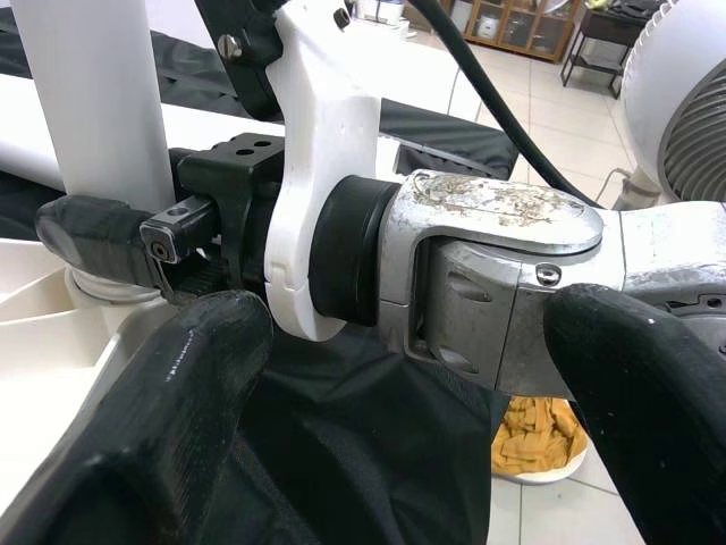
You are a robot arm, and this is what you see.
What is the true 3D distance from the spot at (307, 203) to the spot at (20, 200)? No need to be exact. Approx. 21 cm
Work out how far the spot at (685, 254) is from the camera's viewpoint. No need to be exact. Approx. 11 cm
For the spot at (421, 207) and the spot at (7, 243), whose distance to the camera is larger? The spot at (7, 243)
